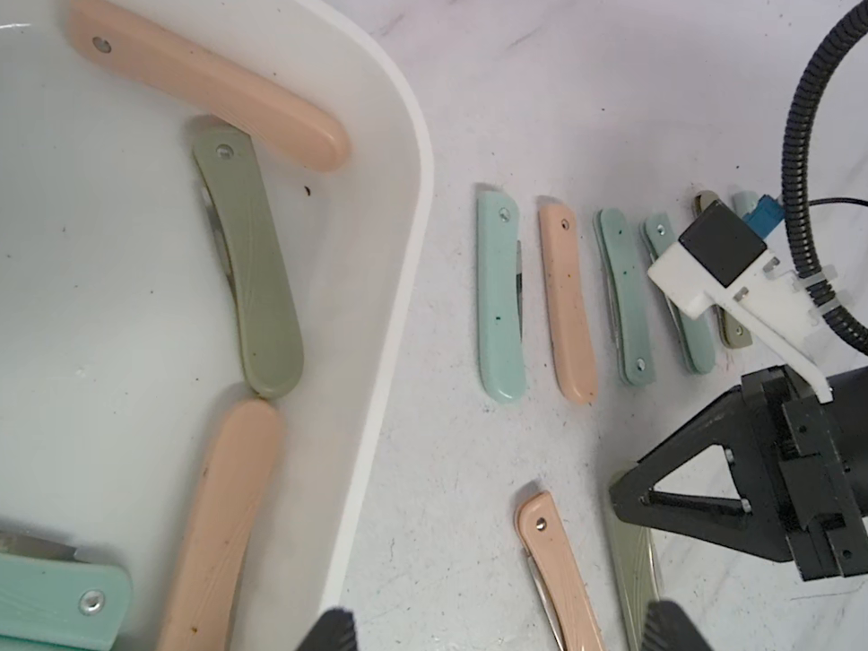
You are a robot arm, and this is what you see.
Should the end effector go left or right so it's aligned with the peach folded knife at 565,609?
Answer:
Right
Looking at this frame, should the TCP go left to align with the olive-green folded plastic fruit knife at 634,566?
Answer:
No
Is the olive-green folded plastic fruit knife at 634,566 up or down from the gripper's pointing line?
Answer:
Down
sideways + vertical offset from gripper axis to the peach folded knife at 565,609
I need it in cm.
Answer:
Right by 4.3 centimetres; down by 16.4 centimetres
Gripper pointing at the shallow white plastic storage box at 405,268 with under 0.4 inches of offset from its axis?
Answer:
No
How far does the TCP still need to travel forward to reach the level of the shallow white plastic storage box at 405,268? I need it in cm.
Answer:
Approx. 12.3 centimetres
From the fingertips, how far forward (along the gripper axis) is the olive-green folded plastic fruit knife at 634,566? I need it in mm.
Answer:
Approx. 153 millimetres
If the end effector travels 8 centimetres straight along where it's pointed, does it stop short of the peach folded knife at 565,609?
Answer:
Yes
